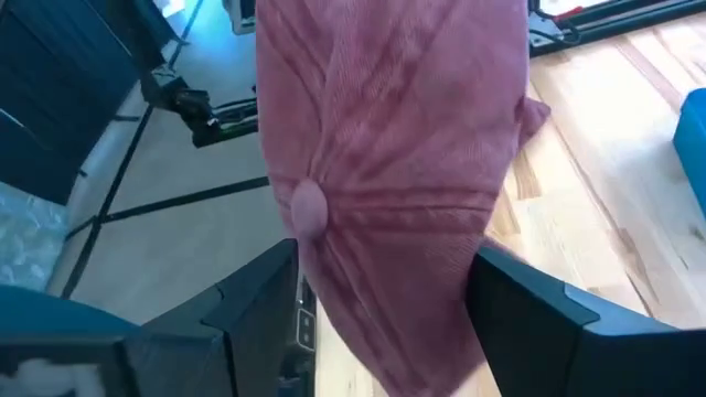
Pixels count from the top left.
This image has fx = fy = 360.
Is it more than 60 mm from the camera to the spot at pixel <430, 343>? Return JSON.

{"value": true}

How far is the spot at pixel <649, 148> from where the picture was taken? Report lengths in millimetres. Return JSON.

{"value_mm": 463}

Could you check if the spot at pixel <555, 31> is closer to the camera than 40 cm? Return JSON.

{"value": false}

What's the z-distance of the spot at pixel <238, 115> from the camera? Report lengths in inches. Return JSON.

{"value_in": 29.8}

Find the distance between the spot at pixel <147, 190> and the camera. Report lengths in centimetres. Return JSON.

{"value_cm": 211.9}

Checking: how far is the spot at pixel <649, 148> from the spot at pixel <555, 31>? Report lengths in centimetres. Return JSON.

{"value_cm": 26.8}

